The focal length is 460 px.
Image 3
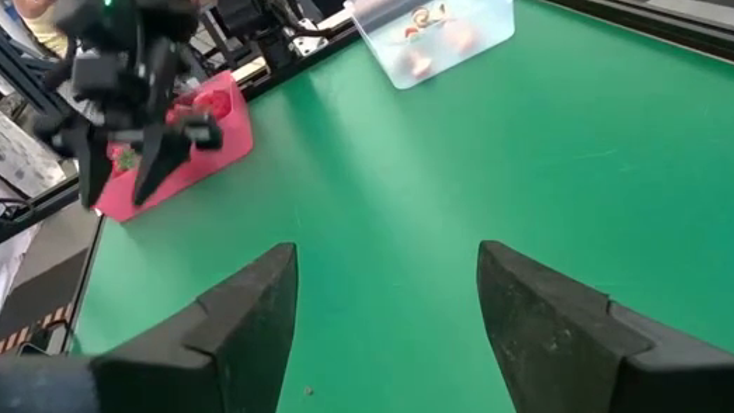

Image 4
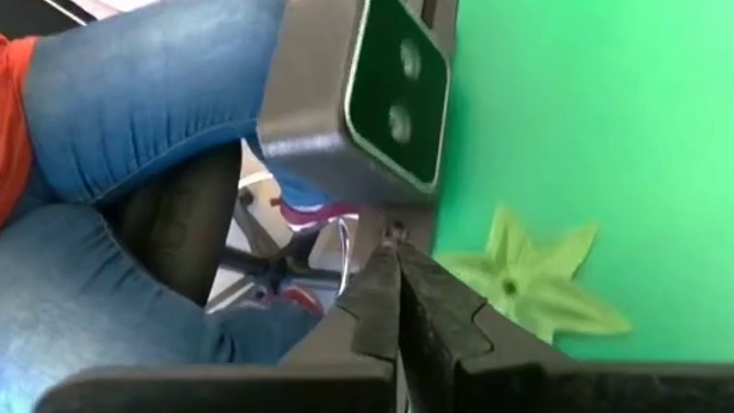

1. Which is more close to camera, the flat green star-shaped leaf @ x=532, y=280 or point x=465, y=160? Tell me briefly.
The flat green star-shaped leaf @ x=532, y=280 is closer.
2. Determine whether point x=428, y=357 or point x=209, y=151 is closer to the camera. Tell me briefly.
point x=428, y=357
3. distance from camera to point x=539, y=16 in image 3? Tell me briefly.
Around 60.7 cm.
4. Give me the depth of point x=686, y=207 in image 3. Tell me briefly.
Looks like 33.9 cm.
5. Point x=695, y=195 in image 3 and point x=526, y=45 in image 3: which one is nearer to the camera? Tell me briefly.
Point x=695, y=195 in image 3 is closer to the camera.
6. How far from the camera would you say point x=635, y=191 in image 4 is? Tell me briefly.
Estimated at 11.3 cm.
